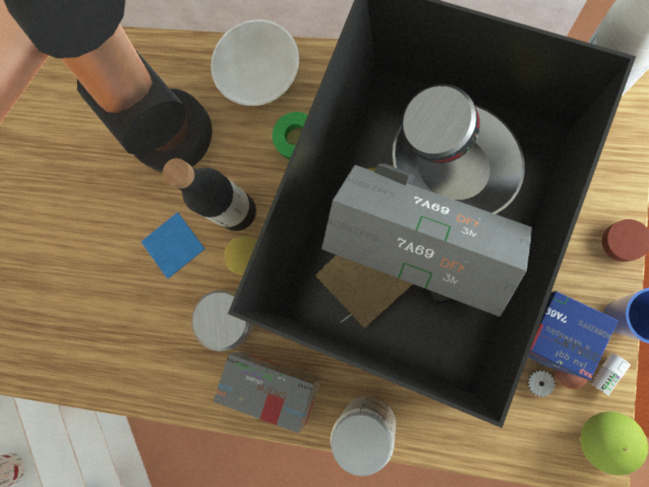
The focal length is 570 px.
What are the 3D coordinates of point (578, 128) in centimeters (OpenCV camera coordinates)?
(32.8, -14.9, 74.0)

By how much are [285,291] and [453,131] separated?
1.097 ft

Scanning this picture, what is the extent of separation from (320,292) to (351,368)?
4.55 inches

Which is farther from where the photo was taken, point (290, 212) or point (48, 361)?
point (48, 361)

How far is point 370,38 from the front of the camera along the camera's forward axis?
75.5 cm

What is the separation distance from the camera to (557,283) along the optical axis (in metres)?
0.776

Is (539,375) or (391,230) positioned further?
(539,375)

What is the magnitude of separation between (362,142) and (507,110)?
0.691ft

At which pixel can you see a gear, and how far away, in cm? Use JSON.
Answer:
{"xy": [543, 386], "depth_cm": 74.9}

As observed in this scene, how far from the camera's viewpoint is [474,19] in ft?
2.052

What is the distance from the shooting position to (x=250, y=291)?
64.6 centimetres

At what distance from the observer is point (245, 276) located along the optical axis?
612 millimetres

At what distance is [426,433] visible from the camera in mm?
774

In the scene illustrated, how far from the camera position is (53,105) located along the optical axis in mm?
921

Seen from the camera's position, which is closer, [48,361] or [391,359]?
[391,359]

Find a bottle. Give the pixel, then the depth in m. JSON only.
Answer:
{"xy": [211, 195], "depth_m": 0.690}

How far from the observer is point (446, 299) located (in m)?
0.743

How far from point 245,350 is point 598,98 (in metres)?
0.566

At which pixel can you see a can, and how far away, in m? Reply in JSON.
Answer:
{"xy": [440, 123], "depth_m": 0.636}

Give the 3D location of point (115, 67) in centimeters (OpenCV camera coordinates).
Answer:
(-22.8, -19.1, 62.3)
